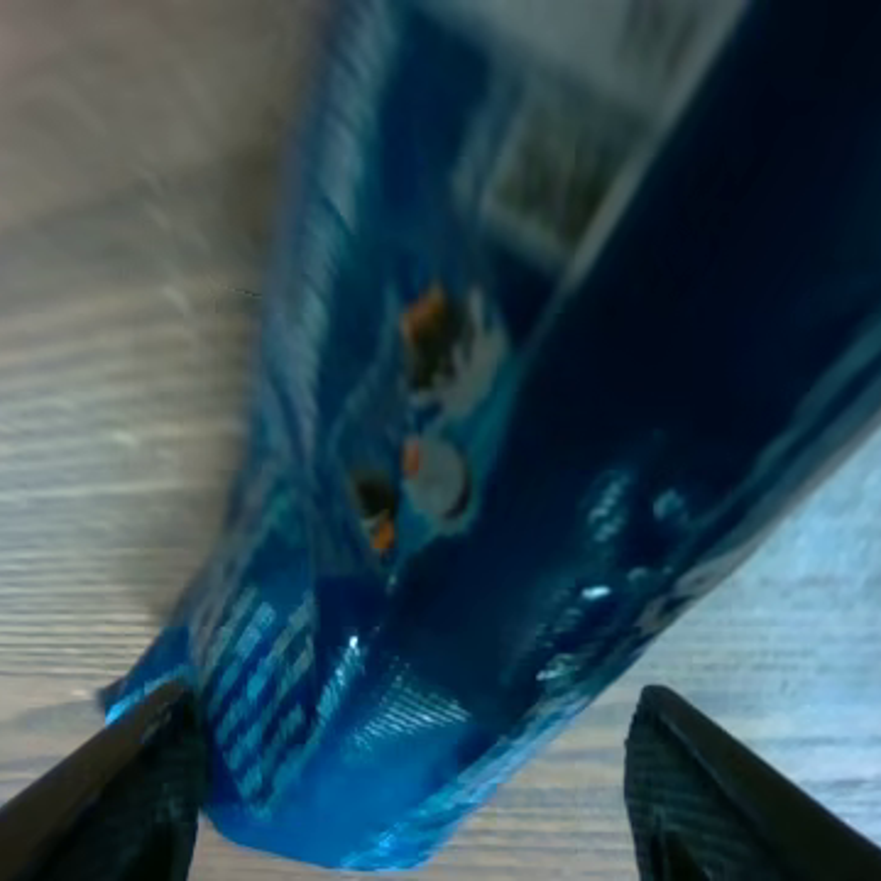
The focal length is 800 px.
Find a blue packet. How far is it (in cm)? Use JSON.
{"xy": [666, 211], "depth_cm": 7.0}
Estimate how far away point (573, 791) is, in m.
0.146
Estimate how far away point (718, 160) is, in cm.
6.8
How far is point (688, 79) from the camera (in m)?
0.066
